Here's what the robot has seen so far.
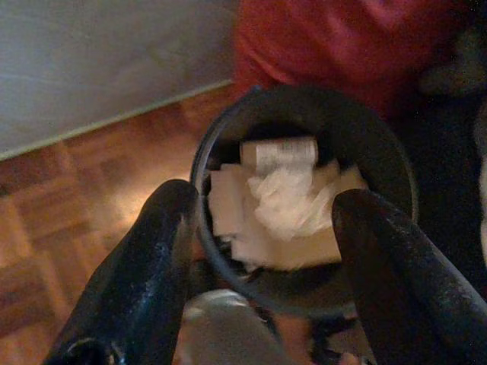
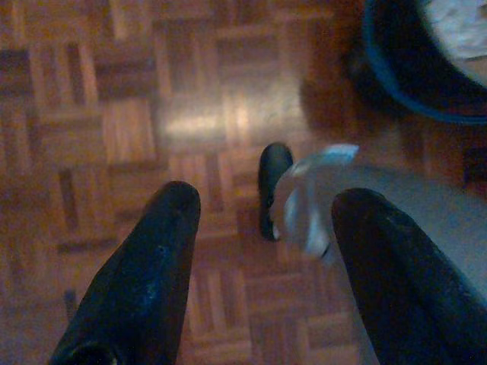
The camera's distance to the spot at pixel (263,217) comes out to 620 mm.
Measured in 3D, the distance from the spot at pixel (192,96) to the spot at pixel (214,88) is 50 mm.
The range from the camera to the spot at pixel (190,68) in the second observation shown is 640 mm.
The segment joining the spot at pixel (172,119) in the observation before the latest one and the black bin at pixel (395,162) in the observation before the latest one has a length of 444 mm.
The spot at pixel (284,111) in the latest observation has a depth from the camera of 641 mm.
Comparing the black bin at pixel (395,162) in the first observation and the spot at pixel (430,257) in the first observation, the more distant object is the black bin at pixel (395,162) in the first observation.
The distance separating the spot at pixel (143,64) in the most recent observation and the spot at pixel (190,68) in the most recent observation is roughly 101 mm.
